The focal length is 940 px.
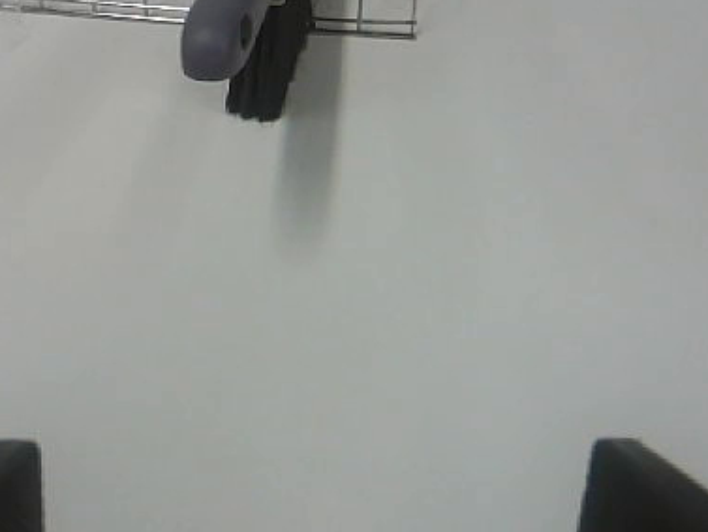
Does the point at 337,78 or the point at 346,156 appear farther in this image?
the point at 337,78

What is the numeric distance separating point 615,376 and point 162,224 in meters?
0.244

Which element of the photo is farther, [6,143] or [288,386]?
[6,143]

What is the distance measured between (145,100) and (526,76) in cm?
24.3

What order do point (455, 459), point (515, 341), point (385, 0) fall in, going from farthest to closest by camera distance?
point (385, 0)
point (515, 341)
point (455, 459)

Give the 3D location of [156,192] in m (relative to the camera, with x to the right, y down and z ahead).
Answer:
(-0.110, -0.041, 0.521)

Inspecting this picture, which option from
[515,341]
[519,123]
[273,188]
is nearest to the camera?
[515,341]

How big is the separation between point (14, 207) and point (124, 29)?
0.181 m

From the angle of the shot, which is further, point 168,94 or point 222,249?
point 168,94

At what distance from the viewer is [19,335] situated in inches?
17.64

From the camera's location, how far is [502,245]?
0.505 m

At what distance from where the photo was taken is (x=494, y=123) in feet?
1.890

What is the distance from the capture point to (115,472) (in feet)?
1.315

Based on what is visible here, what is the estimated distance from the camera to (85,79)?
59.1 cm

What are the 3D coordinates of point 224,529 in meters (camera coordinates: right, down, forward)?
(-0.053, 0.108, 0.386)

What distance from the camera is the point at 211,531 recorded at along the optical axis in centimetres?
38.5

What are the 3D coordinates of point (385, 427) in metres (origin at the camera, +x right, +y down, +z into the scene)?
(0.014, 0.073, 0.423)

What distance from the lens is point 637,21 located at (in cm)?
65.6

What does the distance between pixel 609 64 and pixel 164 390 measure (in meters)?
0.368

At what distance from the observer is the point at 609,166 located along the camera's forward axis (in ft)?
1.812

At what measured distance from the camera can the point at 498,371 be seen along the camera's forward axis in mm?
447

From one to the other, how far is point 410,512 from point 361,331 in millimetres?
98

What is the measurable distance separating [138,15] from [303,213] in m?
0.227
